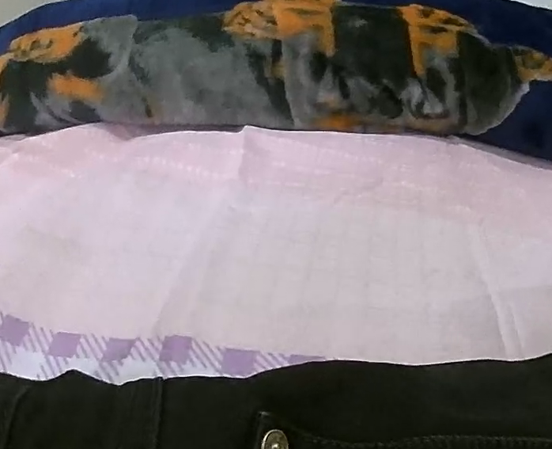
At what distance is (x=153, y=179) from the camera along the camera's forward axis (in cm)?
28.5

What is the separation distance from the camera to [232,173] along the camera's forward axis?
0.29 meters

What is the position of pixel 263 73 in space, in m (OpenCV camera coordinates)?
(-0.012, -0.103, 0.320)

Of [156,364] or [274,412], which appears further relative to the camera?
[156,364]

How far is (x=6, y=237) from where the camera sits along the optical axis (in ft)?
0.79

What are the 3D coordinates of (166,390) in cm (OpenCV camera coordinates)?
(-3.4, 4.8, 13.8)

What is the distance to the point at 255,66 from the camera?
12.49 inches

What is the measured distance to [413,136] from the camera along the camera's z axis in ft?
1.14

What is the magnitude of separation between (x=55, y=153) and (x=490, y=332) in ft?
0.94

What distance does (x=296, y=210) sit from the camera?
10.54 inches

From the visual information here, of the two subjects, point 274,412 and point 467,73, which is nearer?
point 274,412

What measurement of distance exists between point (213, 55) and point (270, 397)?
0.25 metres

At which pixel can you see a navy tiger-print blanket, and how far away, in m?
[295, 55], 0.315 m

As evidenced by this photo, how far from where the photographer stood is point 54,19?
0.32m

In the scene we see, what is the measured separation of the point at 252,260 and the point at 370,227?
0.225ft

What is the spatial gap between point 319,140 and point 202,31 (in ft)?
0.37

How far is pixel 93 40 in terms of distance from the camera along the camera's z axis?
315mm

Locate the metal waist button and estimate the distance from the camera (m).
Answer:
[274,445], 0.121 m

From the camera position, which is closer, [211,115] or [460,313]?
[460,313]
